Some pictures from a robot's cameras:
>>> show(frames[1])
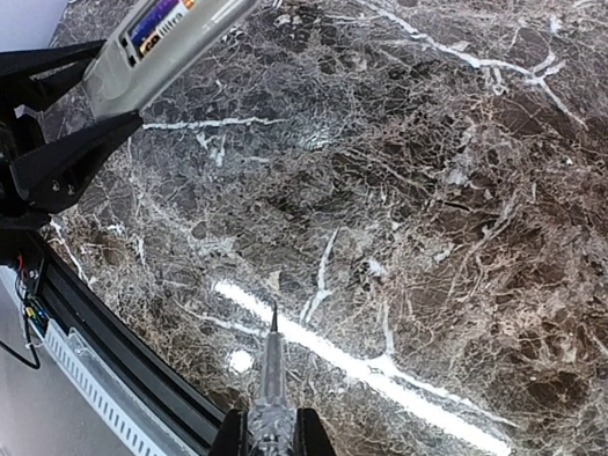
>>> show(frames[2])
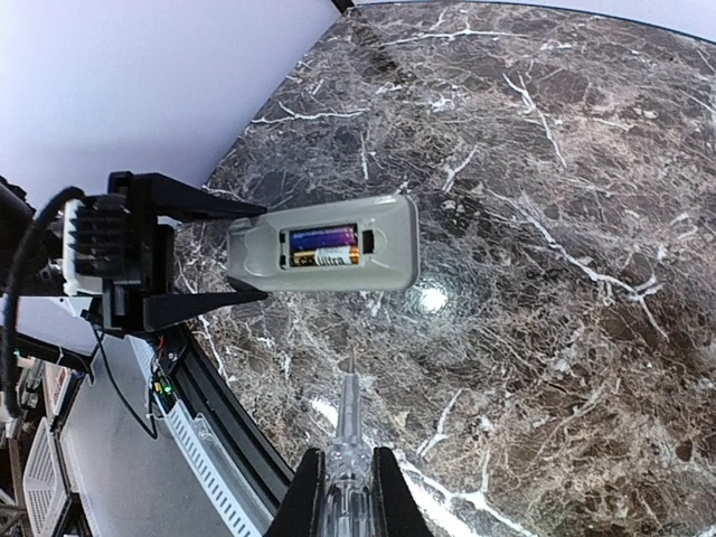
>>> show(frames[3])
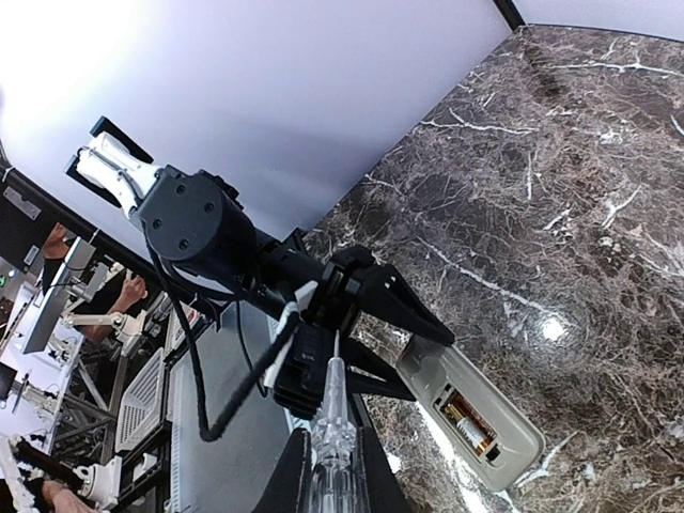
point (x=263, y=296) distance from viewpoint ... 27cm.
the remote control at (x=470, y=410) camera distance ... 21cm.
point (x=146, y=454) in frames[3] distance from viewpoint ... 72cm.
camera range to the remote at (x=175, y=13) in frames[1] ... 16cm.
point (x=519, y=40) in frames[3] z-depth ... 61cm.
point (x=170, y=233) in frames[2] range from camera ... 25cm.
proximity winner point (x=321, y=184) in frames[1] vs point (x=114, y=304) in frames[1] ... Point (x=321, y=184) in frames[1].
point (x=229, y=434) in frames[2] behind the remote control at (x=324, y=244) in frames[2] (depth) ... 23cm.
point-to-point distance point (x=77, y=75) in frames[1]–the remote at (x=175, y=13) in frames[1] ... 10cm.
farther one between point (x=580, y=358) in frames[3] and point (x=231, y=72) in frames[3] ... Point (x=231, y=72) in frames[3].
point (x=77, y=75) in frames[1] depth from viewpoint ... 21cm.
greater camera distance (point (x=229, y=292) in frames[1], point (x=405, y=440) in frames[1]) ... Point (x=229, y=292) in frames[1].
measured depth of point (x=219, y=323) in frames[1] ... 32cm.
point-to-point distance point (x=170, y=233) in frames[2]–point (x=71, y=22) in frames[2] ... 55cm.
